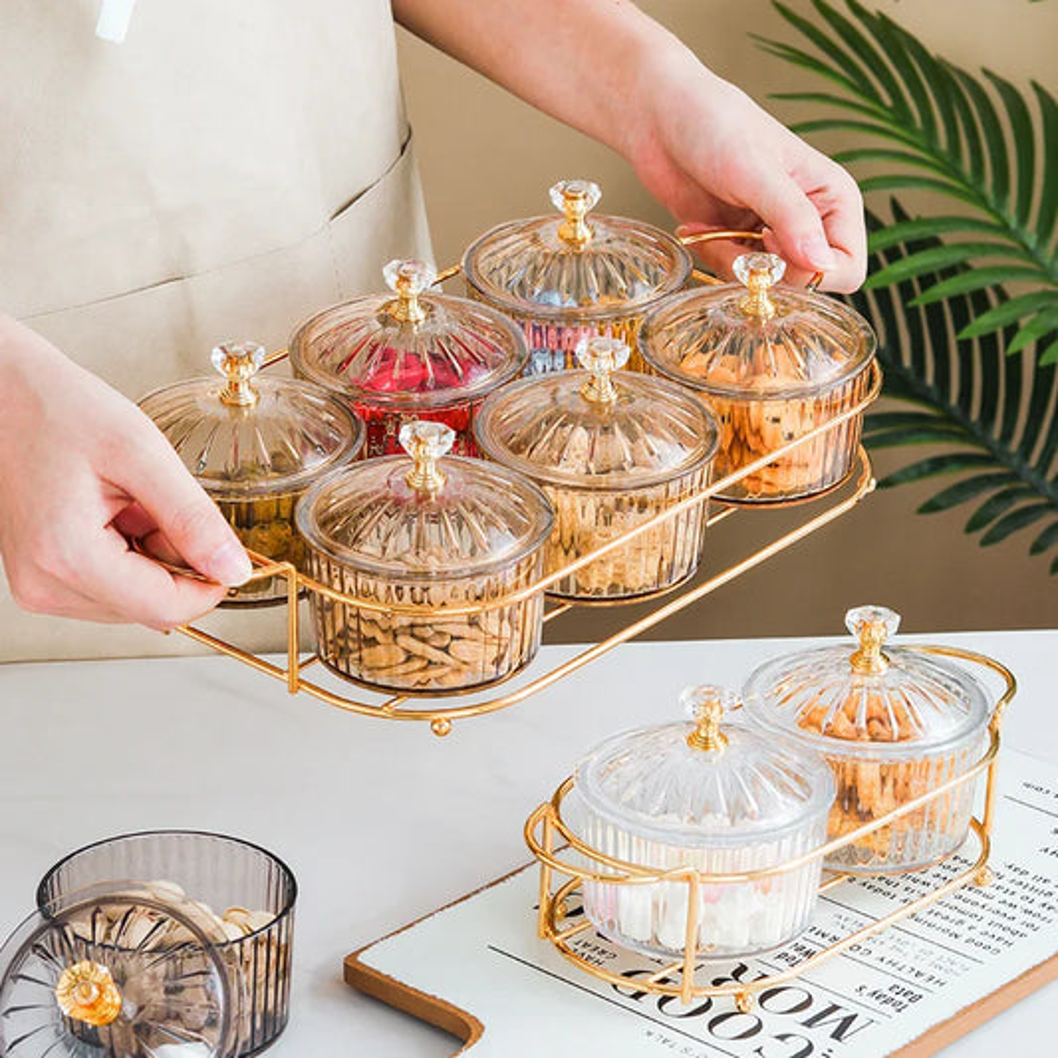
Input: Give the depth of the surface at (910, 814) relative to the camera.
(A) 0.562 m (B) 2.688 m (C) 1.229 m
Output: C
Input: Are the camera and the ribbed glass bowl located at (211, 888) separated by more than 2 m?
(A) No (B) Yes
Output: A
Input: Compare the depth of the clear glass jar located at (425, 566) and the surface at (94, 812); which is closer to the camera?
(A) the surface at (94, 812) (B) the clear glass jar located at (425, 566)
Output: B
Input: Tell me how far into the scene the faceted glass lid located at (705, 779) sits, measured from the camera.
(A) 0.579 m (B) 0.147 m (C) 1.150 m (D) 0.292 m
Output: C
